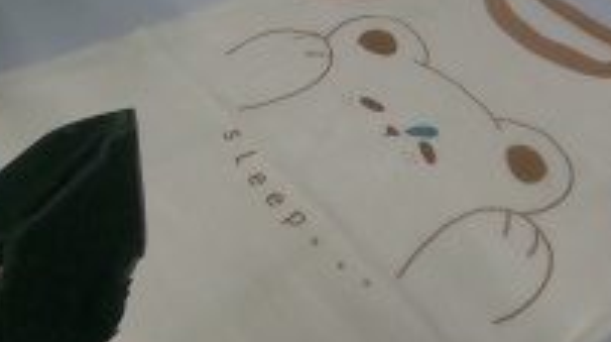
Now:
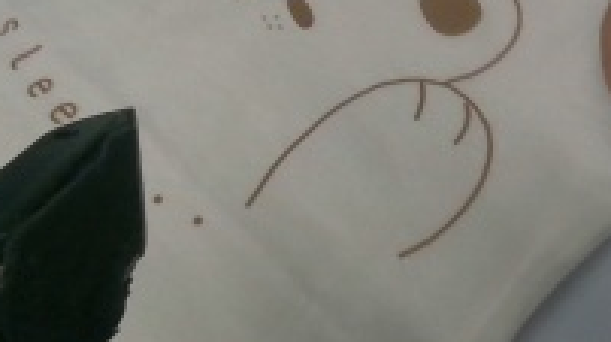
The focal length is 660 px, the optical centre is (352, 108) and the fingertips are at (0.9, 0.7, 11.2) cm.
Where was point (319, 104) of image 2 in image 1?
[440, 217]
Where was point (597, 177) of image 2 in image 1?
out of view
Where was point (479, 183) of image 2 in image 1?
[544, 282]
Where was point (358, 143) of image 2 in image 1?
[466, 246]
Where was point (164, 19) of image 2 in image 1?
[336, 144]
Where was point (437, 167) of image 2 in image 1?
[517, 269]
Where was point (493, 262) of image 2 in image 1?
[552, 333]
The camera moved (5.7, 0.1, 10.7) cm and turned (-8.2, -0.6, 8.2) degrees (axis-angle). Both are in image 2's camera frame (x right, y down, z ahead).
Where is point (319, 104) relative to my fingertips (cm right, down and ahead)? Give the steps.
In image 1: (440, 217)
Lens distortion: small
With the camera's turn undone = (440, 217) rotated by (8.2, 0.6, -8.2) degrees = (454, 108)
Disparity in x = 454 - 319 = 135 px
Pixels from centre = 454 - 352 = 102 px
Depth = (focal length * move right - pixels from centre * move ahead) / disparity = (660 * 5.7 - 102 * 10.7) / 135 = (3762 - 1091.4) / 135 = 2670.6 / 135 = 19.8 cm
Right of the camera = (x - centre x) * depth / focal length = (319 - 352) * 19.8 / 660 = -1.0 cm
Down from the camera = (y - centre y) * depth / focal length = (104 - 108) * 19.8 / 660 = -0.1 cm
From the fingertips = (right, down, depth) - fingertips = (-1.0, -0.1, 19.8) - (0.9, 0.7, 11.2) = (-1.9, -0.8, 8.6) cm
Is that point where the fingertips would close? no
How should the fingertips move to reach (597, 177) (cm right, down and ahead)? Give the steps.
In image 1: out of view, so can't triangulate
Depth ≈ 17.8 cm
Right of the camera = (x - centre x) * depth / focal length = (597 - 352) * 17.8 / 660 = 6.6 cm
Down from the camera = (y - centre y) * depth / focal length = (177 - 108) * 17.8 / 660 = 1.9 cm
From the fingertips = (right, down, depth) - fingertips = (6.6, 1.9, 17.8) - (0.9, 0.7, 11.2) = (5.7, 1.2, 6.6) cm
Is that point where the fingertips would close? no
